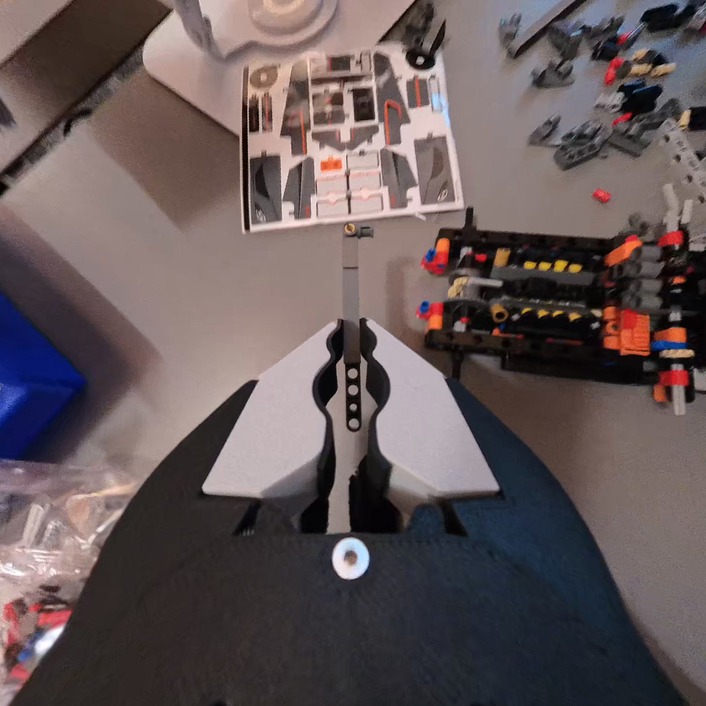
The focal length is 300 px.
How far back from the lens is the long black beam seen at (352,290)?
A. 14.7 cm
B. 30.5 cm
C. 7.1 cm
D. 63.4 cm
Answer: A
What's the distance to the sticker sheet seen at (349,141) from the camera position?
A. 35.0 cm
B. 22.3 cm
Answer: B
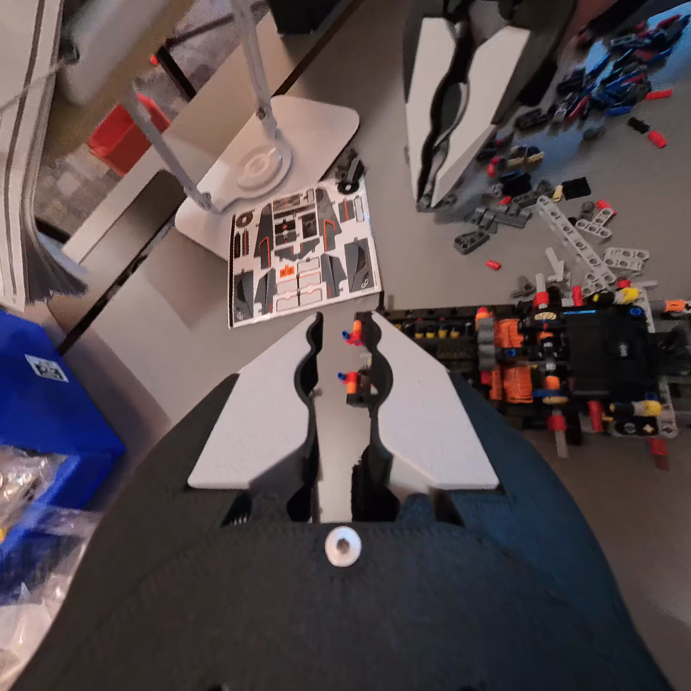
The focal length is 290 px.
How far back from the lens is the grey table seen at (430,261)?
A. 86.7 cm
B. 46.8 cm
C. 25.3 cm
Answer: C
What's the distance to pixel (196,539) from the camera position?
A. 11.5 cm
B. 24.6 cm
C. 5.4 cm
Answer: C
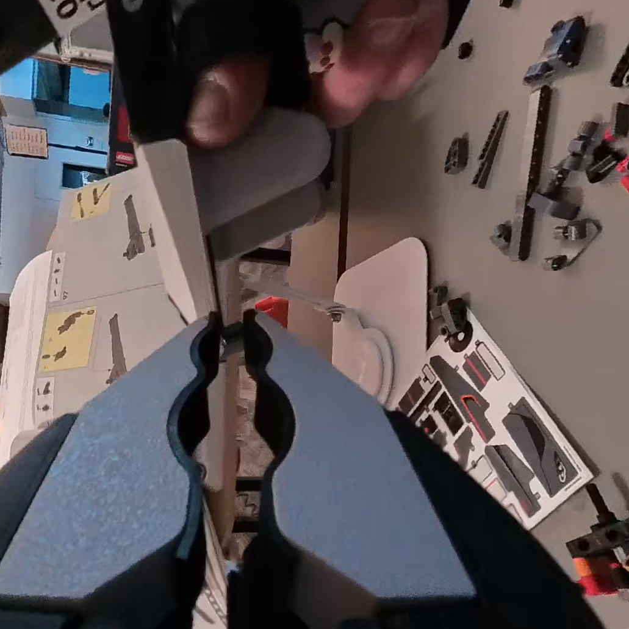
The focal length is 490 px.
How far back from the lens is pixel (13,495)?
A. 6.7 cm
B. 14.7 cm
Answer: A
What's the distance to pixel (210,323) from the camera position?
A. 21.9 cm
B. 12.1 cm
C. 39.5 cm
D. 6.7 cm
Answer: B
